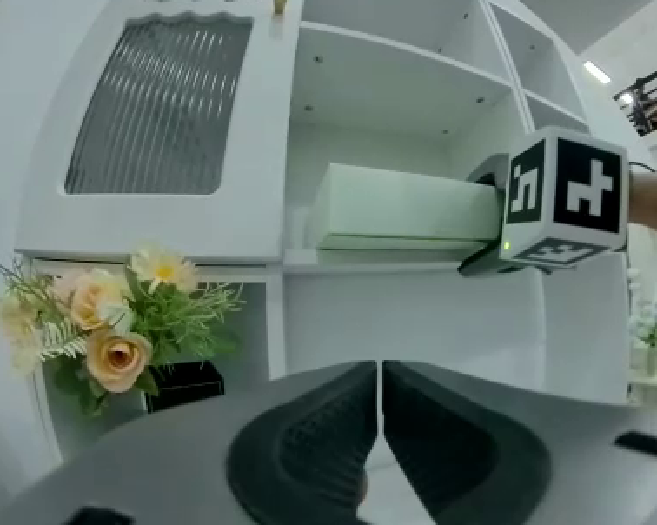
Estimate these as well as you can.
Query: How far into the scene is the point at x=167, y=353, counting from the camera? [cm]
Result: 18.0
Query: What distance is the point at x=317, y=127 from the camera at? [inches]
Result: 20.5
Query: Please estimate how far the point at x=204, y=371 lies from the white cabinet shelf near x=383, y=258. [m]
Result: 0.245
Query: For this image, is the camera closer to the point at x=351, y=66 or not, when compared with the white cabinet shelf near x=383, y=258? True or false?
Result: false
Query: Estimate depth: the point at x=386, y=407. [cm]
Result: 10.5
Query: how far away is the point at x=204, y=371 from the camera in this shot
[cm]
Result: 29.8
